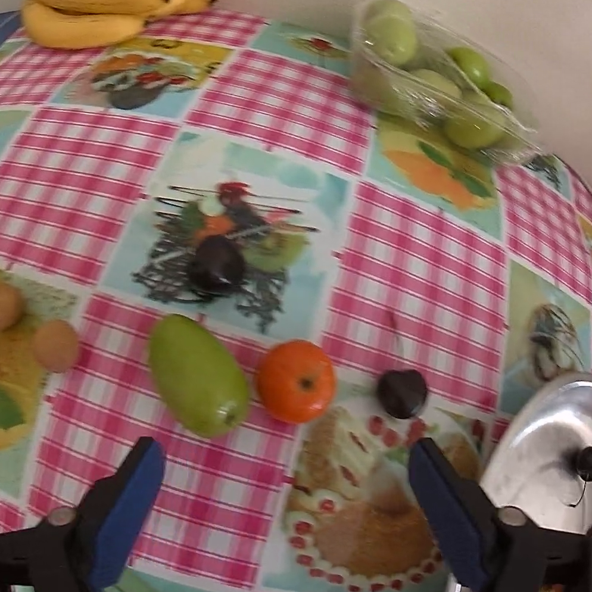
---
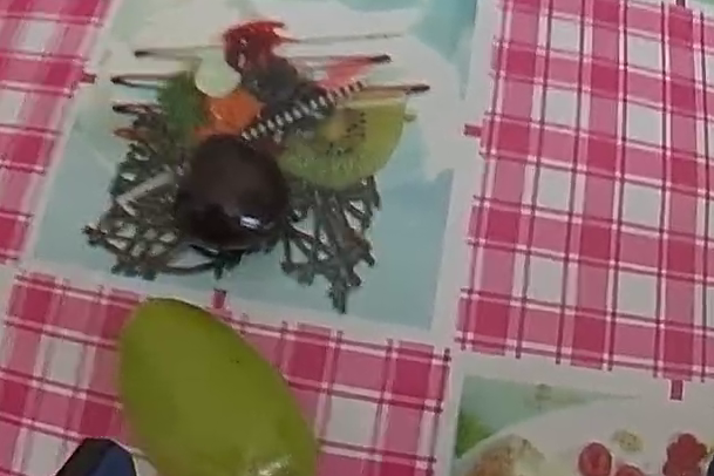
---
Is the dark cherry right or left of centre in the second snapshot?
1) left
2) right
1)
